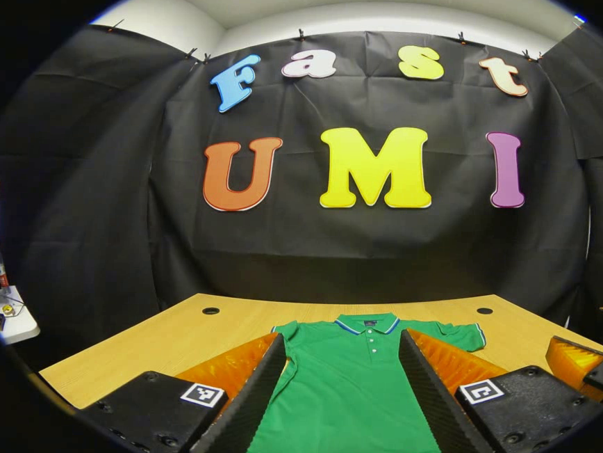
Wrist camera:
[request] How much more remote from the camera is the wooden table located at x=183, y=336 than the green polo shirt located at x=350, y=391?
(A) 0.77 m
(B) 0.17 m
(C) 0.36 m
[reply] B
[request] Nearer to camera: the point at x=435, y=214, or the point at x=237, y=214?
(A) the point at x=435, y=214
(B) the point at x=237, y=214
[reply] A
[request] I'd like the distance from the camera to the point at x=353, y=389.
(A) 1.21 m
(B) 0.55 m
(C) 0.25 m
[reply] C
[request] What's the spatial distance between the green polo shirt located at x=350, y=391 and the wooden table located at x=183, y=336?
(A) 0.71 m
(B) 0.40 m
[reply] B
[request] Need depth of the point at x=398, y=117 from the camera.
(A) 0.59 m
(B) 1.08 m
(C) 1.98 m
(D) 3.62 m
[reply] A
